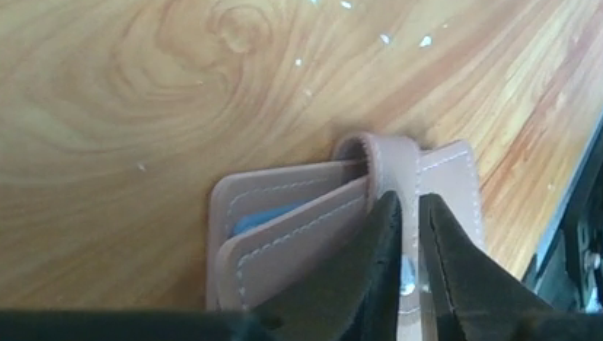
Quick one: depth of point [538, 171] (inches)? ~11.9 inches
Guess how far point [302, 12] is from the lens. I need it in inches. ~5.7 inches
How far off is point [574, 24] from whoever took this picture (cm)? ~35.3 centimeters
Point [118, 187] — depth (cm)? ~11.0 centimeters
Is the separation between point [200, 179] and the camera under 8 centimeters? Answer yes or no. no
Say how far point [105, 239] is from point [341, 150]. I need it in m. ~0.066 meters
